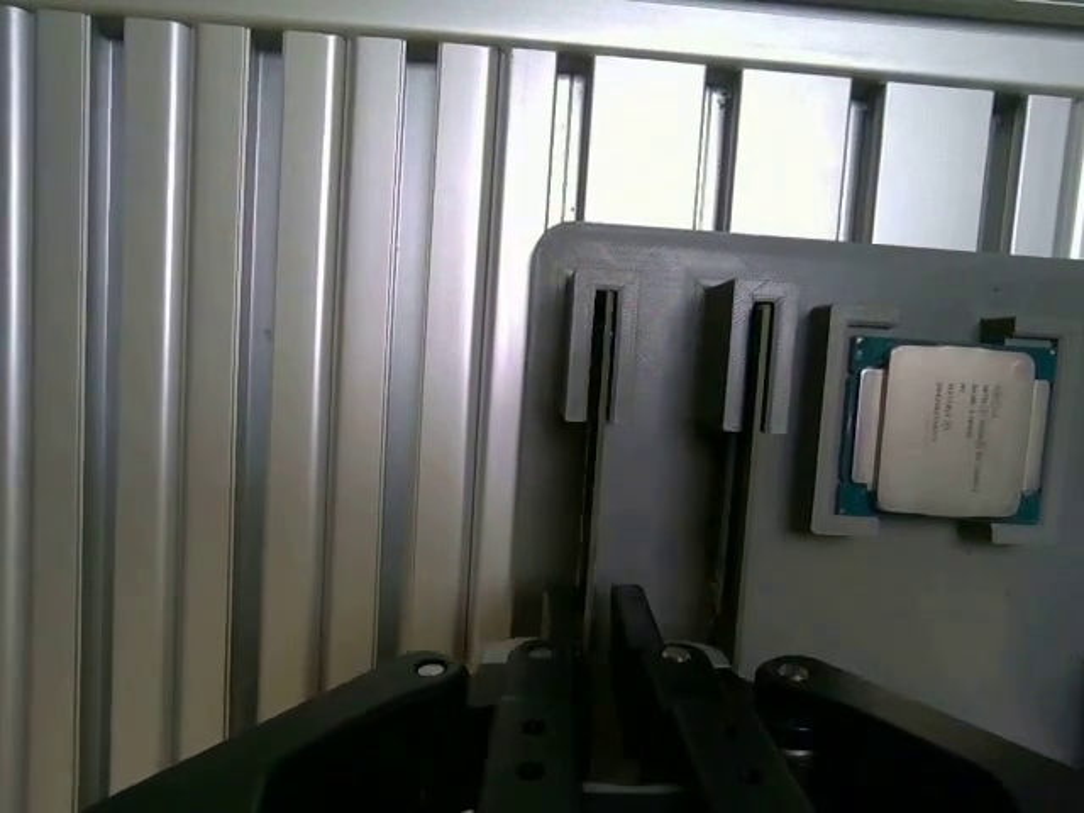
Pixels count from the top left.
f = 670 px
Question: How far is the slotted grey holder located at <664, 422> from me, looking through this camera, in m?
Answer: 0.175 m

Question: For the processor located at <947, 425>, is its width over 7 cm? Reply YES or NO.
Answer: NO

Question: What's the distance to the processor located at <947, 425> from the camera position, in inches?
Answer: 6.4 in

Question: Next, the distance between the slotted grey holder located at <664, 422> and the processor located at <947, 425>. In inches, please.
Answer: 2.7 in

